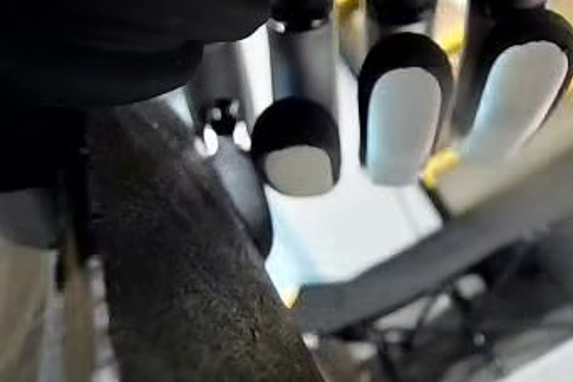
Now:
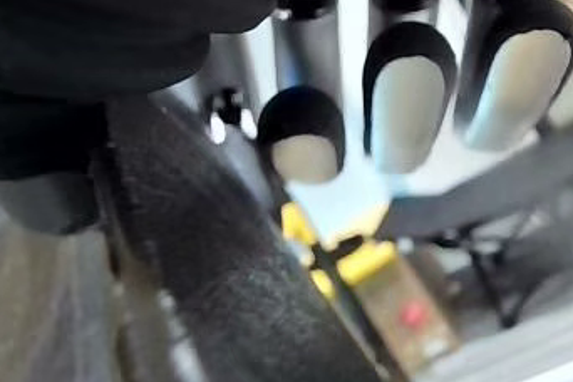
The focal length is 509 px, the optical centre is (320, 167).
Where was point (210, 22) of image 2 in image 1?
on the gripper
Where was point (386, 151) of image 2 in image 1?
moved
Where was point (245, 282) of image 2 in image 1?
on the gripper
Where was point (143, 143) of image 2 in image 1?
on the gripper
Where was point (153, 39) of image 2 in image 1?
on the gripper
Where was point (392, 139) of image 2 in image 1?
moved
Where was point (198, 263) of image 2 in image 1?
on the gripper
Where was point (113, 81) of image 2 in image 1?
on the gripper
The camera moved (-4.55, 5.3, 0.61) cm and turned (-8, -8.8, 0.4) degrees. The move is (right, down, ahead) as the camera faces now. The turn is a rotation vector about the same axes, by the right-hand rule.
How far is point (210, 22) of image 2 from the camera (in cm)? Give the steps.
Match in image 1: it moves with the camera, so can't triangulate
Estimated depth ≈ 6.8 cm
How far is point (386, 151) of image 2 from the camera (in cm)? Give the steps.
Match in image 1: it moved, so can't triangulate
Estimated depth ≈ 12.3 cm
